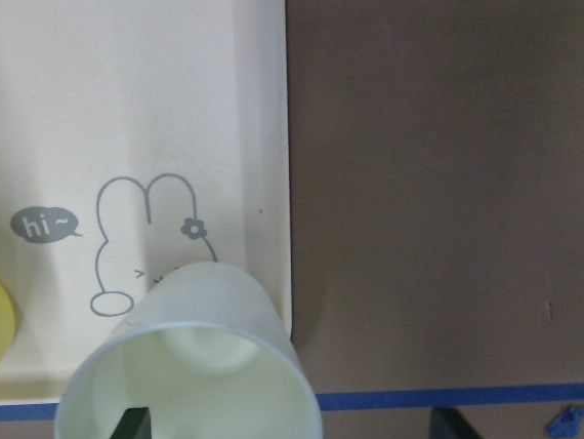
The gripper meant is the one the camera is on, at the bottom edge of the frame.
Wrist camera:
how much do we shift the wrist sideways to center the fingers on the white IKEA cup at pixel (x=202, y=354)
Left 3.9 cm.
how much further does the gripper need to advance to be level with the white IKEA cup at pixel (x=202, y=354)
Roughly 6.2 cm.
